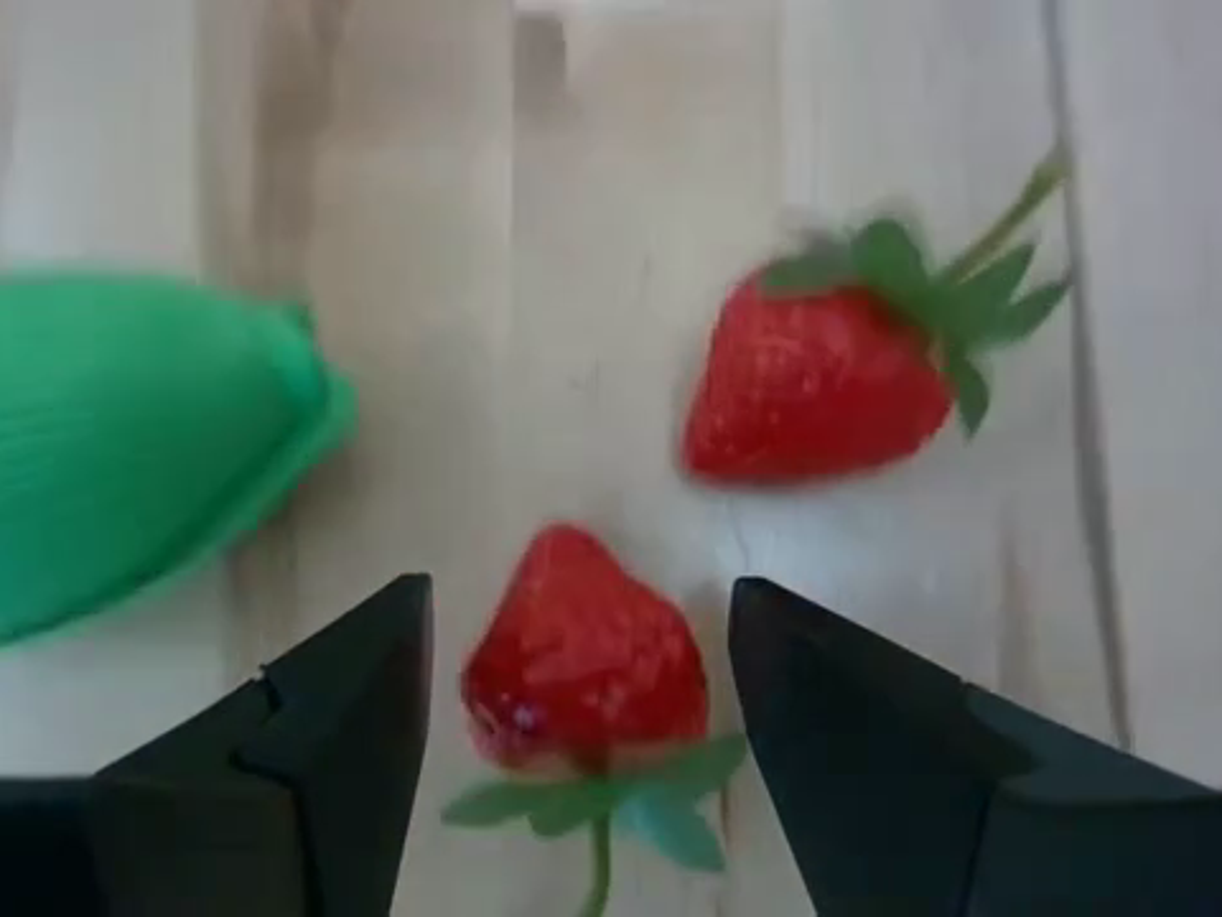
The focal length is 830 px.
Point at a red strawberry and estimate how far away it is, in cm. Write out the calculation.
Pixel: (584, 676)
Endpoints: (492, 622), (703, 730)
Span in pixels = √((703 - 492)² + (730 - 622)²) = 237 px
True span ≈ 3.0 cm
Depth = focal length × true span / span in pixels = 830 × 3.0 / 237 = 10.5 cm
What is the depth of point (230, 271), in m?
0.139
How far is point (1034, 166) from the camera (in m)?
0.131
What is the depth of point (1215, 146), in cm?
12.9
